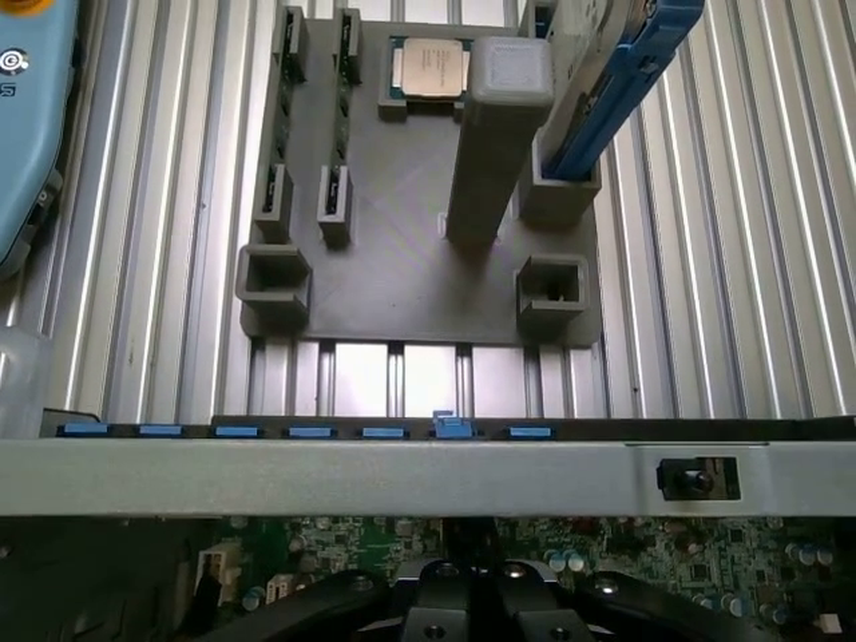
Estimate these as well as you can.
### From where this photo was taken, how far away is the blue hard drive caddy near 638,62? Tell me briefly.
Roughly 0.202 m from the viewpoint.

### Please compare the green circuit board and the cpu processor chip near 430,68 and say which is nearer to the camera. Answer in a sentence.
That would be the green circuit board.

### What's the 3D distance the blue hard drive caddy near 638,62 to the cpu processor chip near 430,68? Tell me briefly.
Looks like 0.159 m.

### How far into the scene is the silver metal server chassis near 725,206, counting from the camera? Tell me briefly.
Somewhere near 0.338 m.

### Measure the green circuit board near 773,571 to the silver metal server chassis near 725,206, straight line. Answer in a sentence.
That's roughly 0.216 m.

